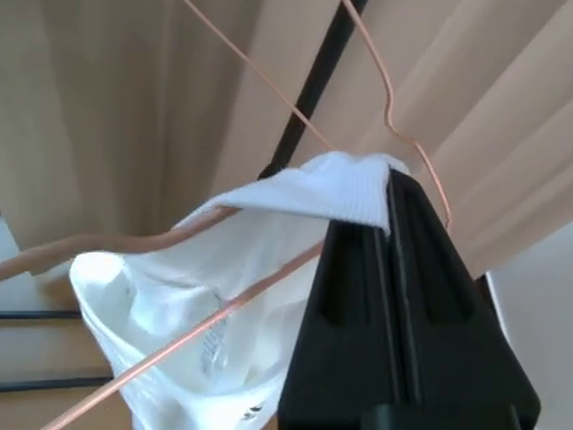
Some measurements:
which farther the surface at (224, 172) vs the surface at (75, 319): The surface at (75, 319)
which farther the surface at (469, 186) vs the surface at (511, 283): The surface at (511, 283)
which farther the surface at (566, 151) vs the surface at (161, 222): The surface at (161, 222)
camera-to-surface at (544, 339) distance: 114.0 centimetres
straight-line distance the surface at (75, 319) to the surface at (161, 222): 31.4 centimetres
